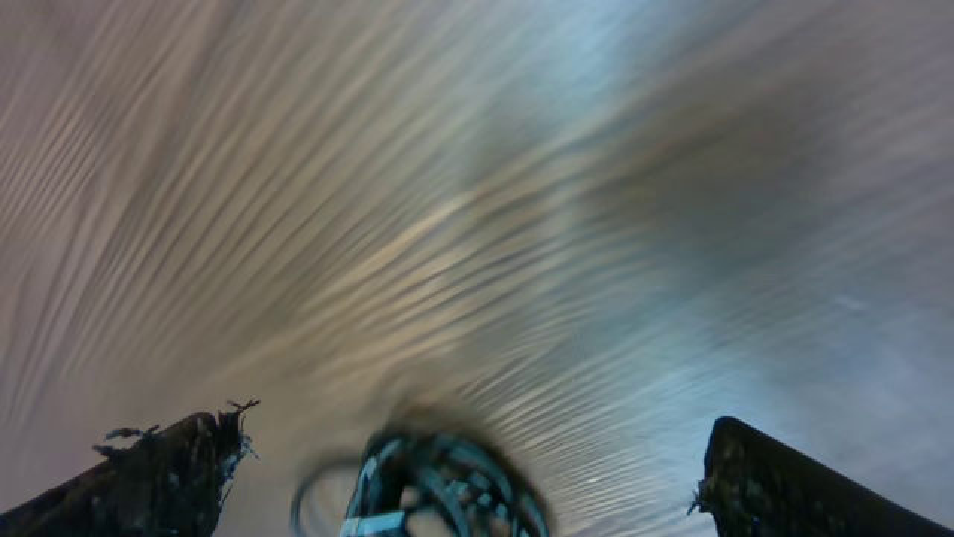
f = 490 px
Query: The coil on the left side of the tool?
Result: Yes.
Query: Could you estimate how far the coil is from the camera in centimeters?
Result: ~22.9 cm.
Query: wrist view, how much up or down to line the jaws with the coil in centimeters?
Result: Down by 11.9 cm.
